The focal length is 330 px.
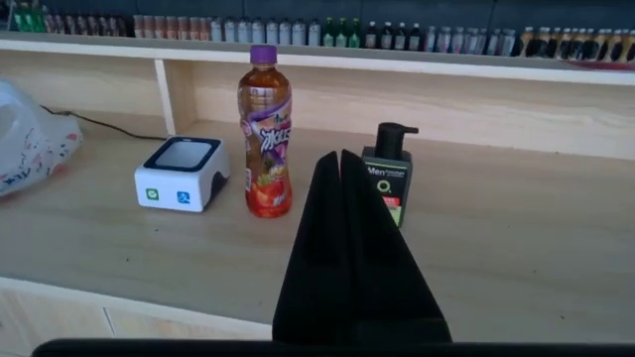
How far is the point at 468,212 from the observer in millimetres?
435

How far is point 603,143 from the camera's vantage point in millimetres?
601

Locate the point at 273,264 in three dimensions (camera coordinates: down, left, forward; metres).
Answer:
(0.091, 0.044, 0.343)

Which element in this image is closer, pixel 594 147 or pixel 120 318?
pixel 120 318

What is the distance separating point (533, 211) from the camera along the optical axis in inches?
17.14

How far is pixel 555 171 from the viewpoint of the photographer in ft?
1.728

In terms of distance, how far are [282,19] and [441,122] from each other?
1.733 metres

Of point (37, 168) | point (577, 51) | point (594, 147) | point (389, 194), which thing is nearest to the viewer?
point (389, 194)

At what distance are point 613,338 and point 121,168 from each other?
644 millimetres

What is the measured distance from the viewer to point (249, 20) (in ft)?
6.477

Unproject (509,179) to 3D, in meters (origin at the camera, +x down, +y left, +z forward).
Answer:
(0.001, -0.309, 0.506)

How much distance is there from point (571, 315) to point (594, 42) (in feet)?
6.022

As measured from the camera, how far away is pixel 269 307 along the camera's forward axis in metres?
0.295

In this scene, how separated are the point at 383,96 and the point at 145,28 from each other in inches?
79.44

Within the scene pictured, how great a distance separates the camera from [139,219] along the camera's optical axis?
40.4 cm

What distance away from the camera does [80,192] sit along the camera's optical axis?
0.463 m

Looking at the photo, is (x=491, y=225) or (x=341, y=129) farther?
(x=341, y=129)

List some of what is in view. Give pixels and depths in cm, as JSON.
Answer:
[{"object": "scanner", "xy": [182, 174], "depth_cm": 38.8}, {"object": "pump bottle", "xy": [388, 174], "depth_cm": 36.8}, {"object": "bag", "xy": [28, 139], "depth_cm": 46.3}]
